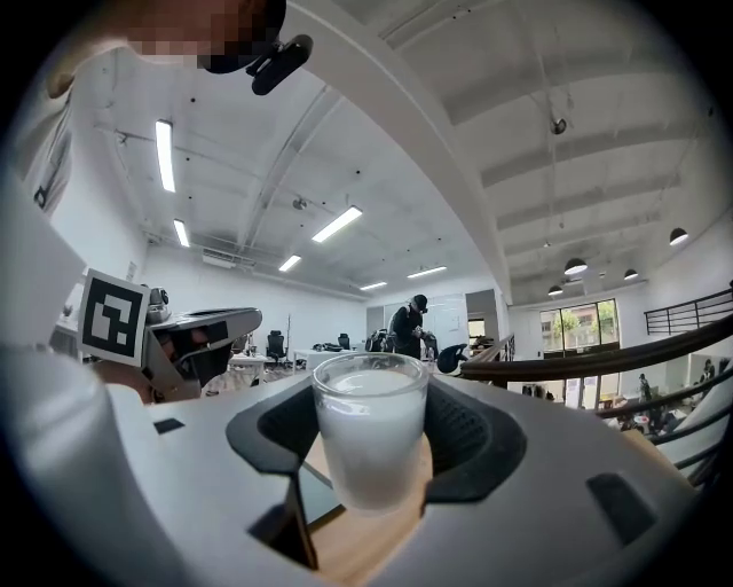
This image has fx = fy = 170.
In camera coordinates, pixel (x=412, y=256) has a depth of 217.5 in.
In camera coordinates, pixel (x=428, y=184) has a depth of 108.4 in.
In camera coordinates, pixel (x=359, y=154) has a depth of 87.5 in.
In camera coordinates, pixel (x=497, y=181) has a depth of 95.4 in.
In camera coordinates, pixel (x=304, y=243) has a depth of 190.0 in.
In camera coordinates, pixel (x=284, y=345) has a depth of 219.7 in.
